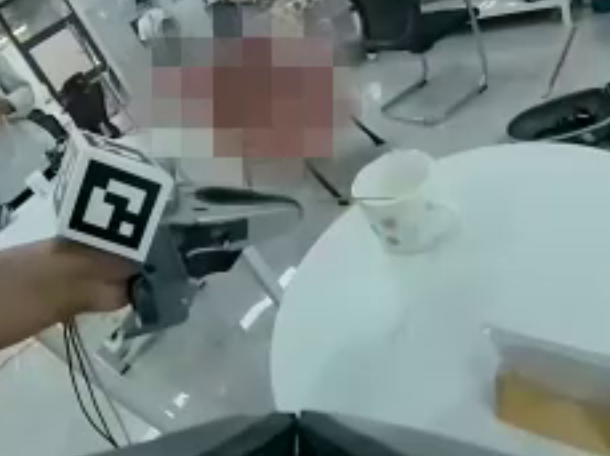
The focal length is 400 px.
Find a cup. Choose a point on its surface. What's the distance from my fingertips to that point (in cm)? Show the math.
Where the fingertips would meet: at (272, 403), depth ≈ 10.7 cm
Cup: at (406, 172), depth ≈ 46.5 cm
Forward = object depth - fingertip depth = 46.5 - 10.7 = 35.8 cm
Right of the fingertips ≈ 13.6 cm
Down from the fingertips ≈ -10.3 cm
Straight-line distance = √(forward² + right² + down²) = √(35.8² + 13.6² + (-10.3)²) = 39.7 cm
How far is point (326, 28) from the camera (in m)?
3.026
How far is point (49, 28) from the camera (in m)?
4.404
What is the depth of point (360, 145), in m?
2.139
